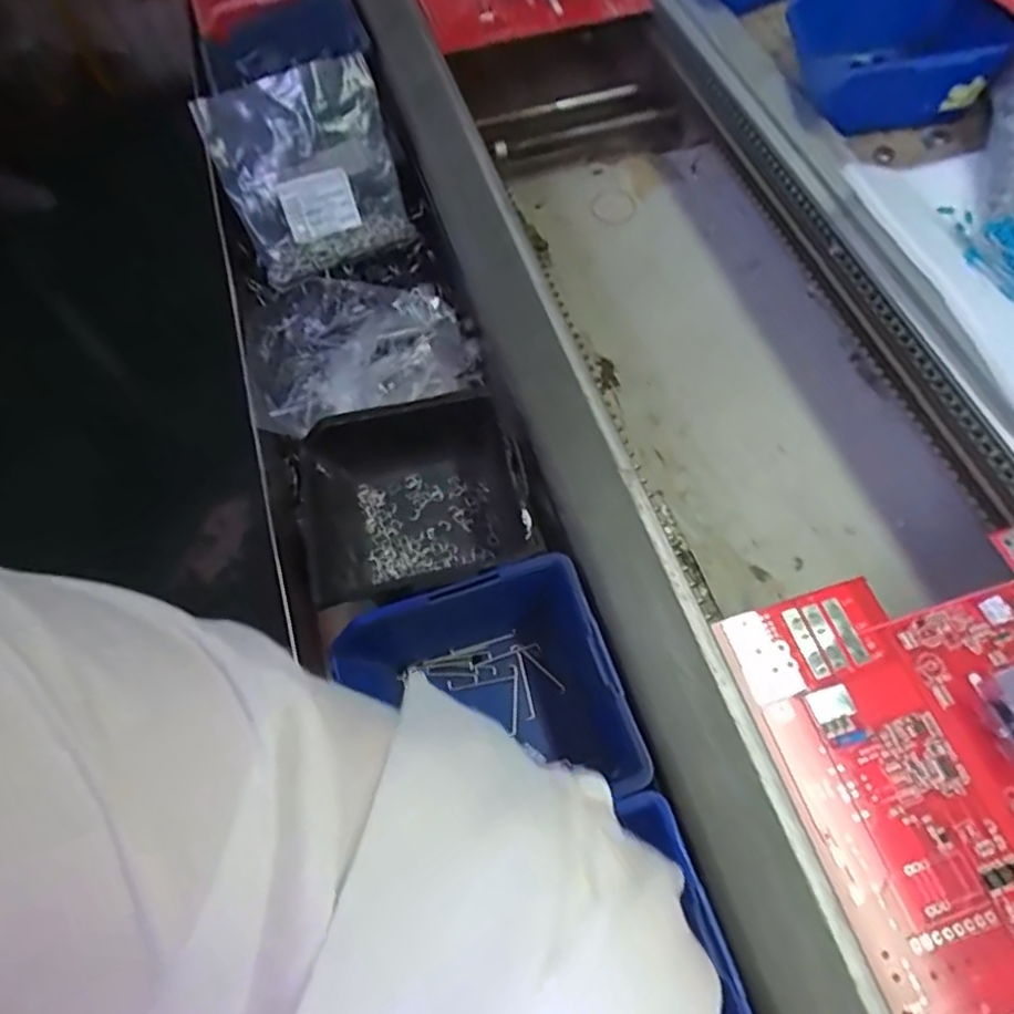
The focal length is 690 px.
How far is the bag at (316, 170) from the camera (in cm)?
48.7
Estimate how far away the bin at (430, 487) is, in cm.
40.2
